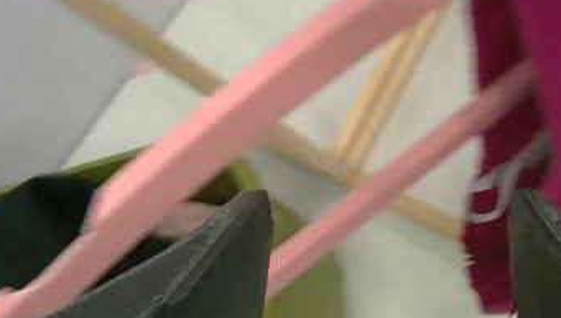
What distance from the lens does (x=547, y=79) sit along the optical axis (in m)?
0.185

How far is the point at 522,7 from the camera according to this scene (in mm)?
165

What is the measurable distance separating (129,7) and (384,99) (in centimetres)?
29.2

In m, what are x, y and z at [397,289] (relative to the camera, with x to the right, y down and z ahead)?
(0.092, 0.101, 0.556)

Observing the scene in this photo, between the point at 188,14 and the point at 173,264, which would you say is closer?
the point at 173,264

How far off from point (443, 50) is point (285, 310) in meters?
0.277

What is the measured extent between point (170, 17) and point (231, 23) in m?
0.078

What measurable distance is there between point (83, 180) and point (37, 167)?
26.6 cm

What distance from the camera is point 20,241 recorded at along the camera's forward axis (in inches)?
19.55

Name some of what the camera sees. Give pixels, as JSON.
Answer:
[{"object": "hanger", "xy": [347, 30]}]

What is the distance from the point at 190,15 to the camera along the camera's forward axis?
765mm

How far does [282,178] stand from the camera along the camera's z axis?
2.098 ft

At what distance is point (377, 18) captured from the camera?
0.157 metres

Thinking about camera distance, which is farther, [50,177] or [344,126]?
[344,126]

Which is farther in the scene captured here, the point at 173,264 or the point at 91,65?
the point at 91,65

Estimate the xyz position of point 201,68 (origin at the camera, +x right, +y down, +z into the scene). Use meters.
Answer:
(-0.044, -0.052, 0.419)

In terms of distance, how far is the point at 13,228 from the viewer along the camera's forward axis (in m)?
0.502

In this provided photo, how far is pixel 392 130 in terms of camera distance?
0.600 meters
